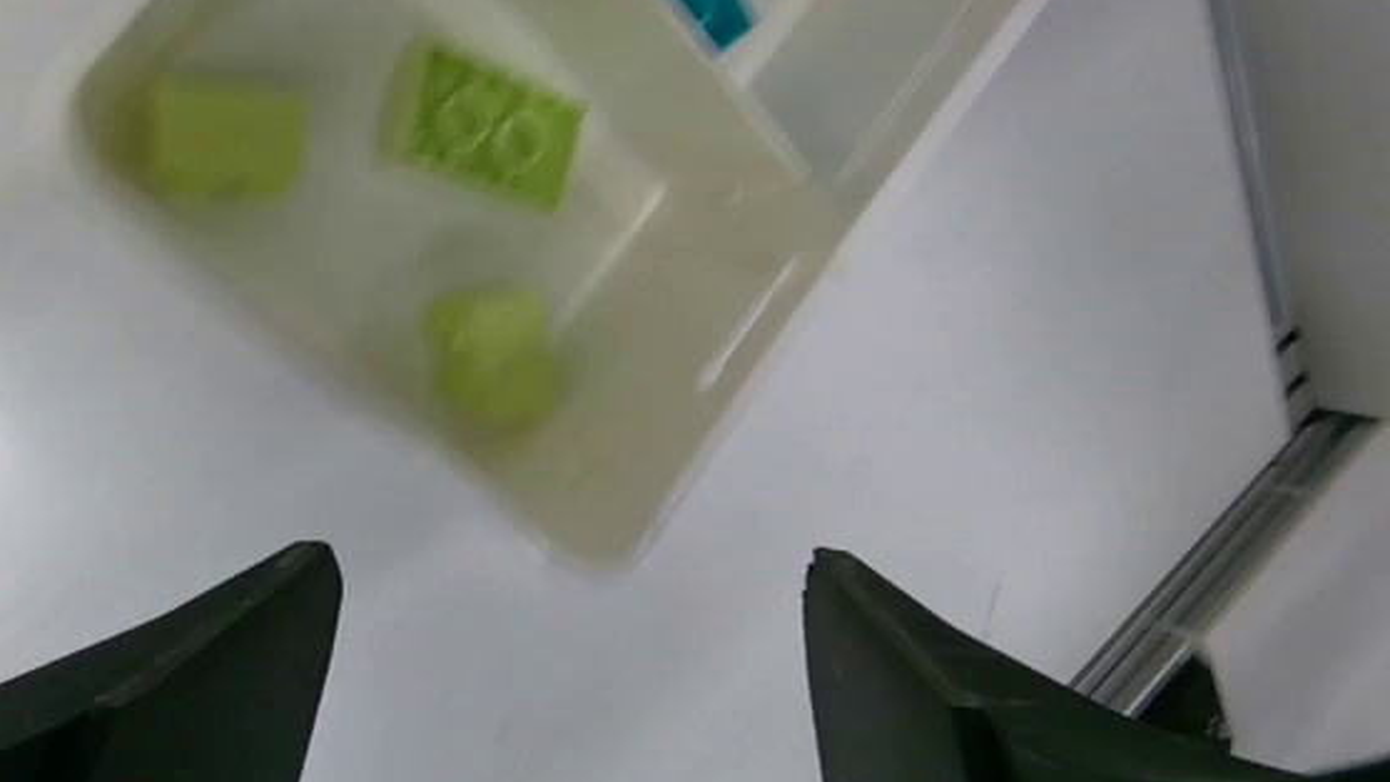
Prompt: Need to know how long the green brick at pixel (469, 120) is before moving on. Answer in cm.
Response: 4.9 centimetres

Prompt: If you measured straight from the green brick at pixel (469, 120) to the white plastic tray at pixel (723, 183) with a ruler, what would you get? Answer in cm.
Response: 7.3 centimetres

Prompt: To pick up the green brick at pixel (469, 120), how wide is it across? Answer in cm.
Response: 3.2 centimetres

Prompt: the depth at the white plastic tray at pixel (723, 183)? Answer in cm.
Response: 27.2 centimetres

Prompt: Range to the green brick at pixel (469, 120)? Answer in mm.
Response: 246 millimetres

